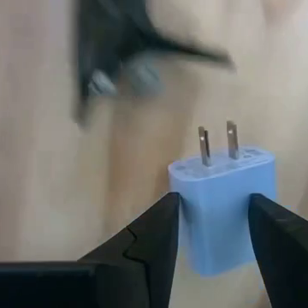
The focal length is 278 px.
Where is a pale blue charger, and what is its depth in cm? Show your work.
Pixel: (222, 205)
Edges: (182, 208), (276, 181)
Apparent span = √((276 - 182)² + (208 - 181)²) = 98 px
Actual span ≈ 3.5 cm
Depth = focal length · actual span / apparent span = 278 · 3.5 / 98 = 9.9 cm
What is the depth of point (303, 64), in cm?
9.2
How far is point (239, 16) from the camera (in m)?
0.083
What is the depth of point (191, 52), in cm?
8.3
